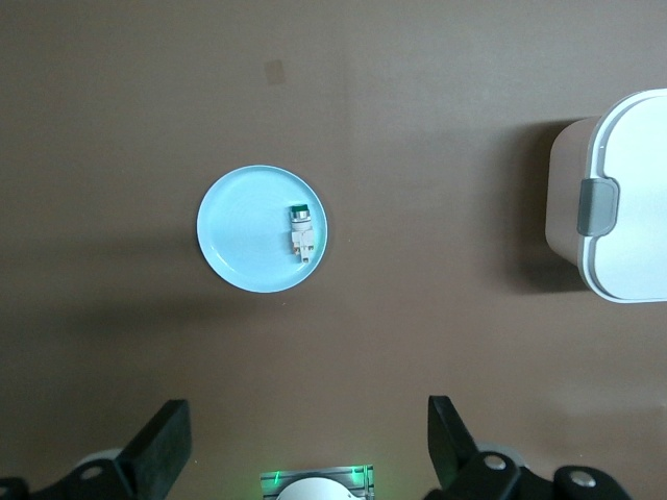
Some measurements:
- What depth would a depth sensor at the camera report for point (364, 342)? Use cm. Answer in JSON.
- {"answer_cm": 64.0}
- Point (191, 415) — depth? Use cm. Answer in JSON.
- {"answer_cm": 66.3}
- What's the camera's distance to point (343, 39)? Use cm. Answer in JSON.
- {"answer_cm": 53.1}
- 130 cm: is point (546, 199) farther than that from the camera? Answer in JSON.
- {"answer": false}
- Tell me the distance between the camera and point (7, 316). Use cm. Answer in JSON.
- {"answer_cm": 61.0}
- What's the depth to point (197, 256)? Use cm. Answer in JSON.
- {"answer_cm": 59.7}
